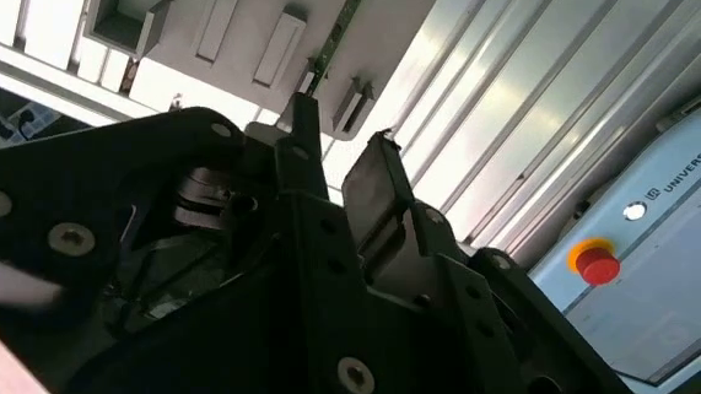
I'd like the distance from the camera to the red button. Roughly is fine. Use a full sentence.
The distance from the camera to the red button comes out to 37 cm.
What would you say the width of the red button is? Roughly is fine. Use a full sentence.
The width across the red button works out to 3 cm.
